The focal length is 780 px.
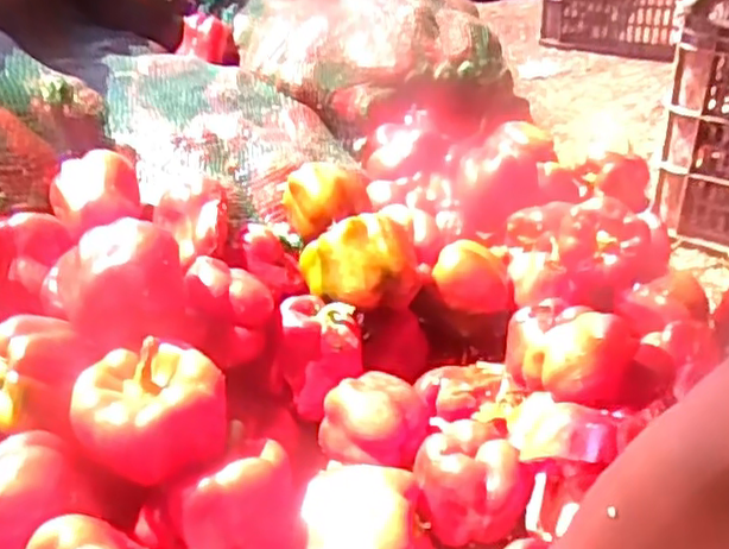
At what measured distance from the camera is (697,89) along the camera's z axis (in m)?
0.904

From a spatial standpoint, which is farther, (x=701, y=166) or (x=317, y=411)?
(x=701, y=166)

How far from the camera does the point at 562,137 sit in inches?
50.71

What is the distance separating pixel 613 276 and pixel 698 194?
0.232 metres

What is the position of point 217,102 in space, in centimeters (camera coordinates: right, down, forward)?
(-19.7, -23.0, 104.5)

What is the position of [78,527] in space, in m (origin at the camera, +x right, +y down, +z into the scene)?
(-0.189, 0.167, 0.521)

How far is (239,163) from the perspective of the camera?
3.076 ft

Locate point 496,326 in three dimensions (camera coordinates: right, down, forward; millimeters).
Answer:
(147, 57, 867)

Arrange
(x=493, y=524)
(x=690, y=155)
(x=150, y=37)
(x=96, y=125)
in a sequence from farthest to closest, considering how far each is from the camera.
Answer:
(x=150, y=37)
(x=690, y=155)
(x=96, y=125)
(x=493, y=524)

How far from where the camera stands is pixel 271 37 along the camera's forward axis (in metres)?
1.304

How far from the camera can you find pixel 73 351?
0.636m

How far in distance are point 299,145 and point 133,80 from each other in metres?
0.252

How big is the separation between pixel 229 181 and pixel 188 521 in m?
0.445

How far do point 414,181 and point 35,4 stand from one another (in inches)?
22.76

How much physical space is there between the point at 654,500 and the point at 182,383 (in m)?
0.360

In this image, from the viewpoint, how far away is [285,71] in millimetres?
1179

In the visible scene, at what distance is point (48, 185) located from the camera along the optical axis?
80.7 centimetres

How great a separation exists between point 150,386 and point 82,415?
5.2 centimetres

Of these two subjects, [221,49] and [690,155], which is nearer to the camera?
[690,155]

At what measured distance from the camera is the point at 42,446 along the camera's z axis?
57.8 centimetres

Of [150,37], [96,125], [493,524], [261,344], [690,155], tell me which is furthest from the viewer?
[150,37]

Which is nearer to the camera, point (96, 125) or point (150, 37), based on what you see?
point (96, 125)

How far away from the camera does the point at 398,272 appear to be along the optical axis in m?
0.743
